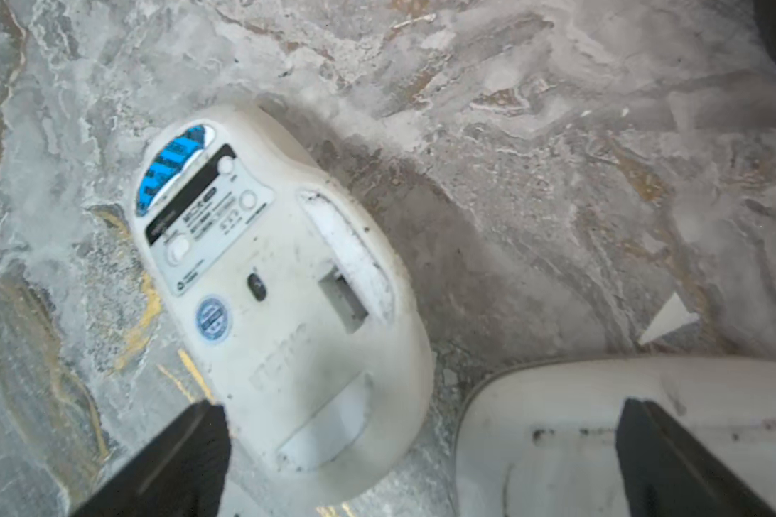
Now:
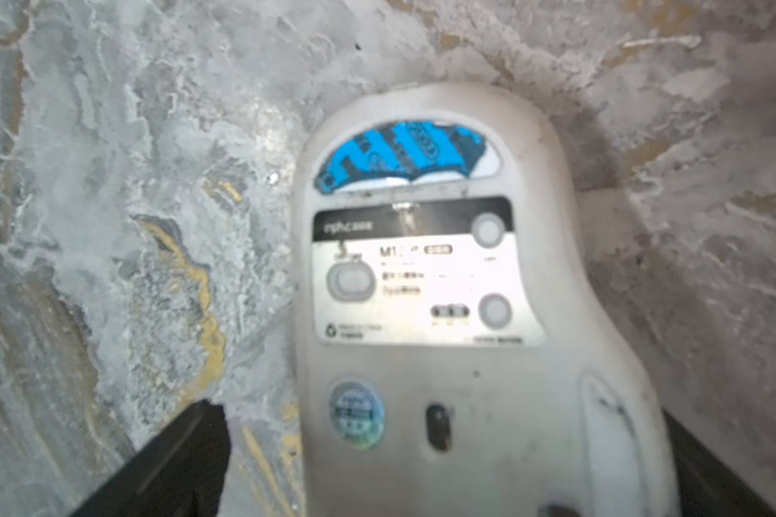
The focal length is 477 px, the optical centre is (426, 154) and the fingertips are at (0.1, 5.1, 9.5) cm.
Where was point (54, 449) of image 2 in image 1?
[22, 419]
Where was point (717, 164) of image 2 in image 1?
[460, 82]
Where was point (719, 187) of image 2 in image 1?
[464, 95]
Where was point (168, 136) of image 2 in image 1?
[112, 146]
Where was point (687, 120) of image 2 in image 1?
[438, 61]
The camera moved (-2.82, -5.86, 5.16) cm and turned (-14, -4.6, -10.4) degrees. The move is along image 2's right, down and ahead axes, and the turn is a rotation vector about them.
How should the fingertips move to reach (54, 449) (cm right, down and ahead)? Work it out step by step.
Same point in image 1: (22, 419)
Lens distortion: small
Without the rotation = (22, 419) rotated by (14, 4.6, 10.4) degrees = (85, 211)
Parallax in y = 211 - 449 = -238 px
Pixels from centre = 211 - 154 = 57 px
Depth = (focal length × move down - pixels from centre × move ahead) / parallax = (477 × (-5.86) - 57 × 5.16) / (-238) = (-2795.22 - 294.12) / (-238) = -3089.34 / (-238) = 13.0 cm
Right of the camera ≈ -10.1 cm
Down from the camera ≈ 7.5 cm
Offset = (right, down, depth) - fingertips = (-10.1, 7.5, 13.0) - (0.1, 5.1, 9.5) = (-10.2, 2.4, 3.5) cm
Would the fingertips close on that exact spot? no
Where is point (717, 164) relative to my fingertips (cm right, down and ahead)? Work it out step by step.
Same point in image 1: (460, 82)
Lens distortion: small
Without the rotation = (460, 82) rotated by (14, 4.6, 10.4) degrees = (527, -33)
Parallax in y = -33 - 164 = -197 px
Pixels from centre = -33 - 154 = -187 px
Depth = (focal length × move down - pixels from centre × move ahead) / parallax = (477 × (-5.86) - (-187) × 5.16) / (-197) = (-2795.22 - (-964.92)) / (-197) = -1830.3 / (-197) = 9.3 cm
Right of the camera = (x - centre x) × depth / focal length = (717 - 426) × 9.3 / 477 = 5.7 cm
Down from the camera = (y - centre y) × depth / focal length = (164 - 154) × 9.3 / 477 = 0.2 cm
Offset = (right, down, depth) - fingertips = (5.7, 0.2, 9.3) - (0.1, 5.1, 9.5) = (5.6, -4.9, -0.2) cm
Would the fingertips close on that exact spot? no
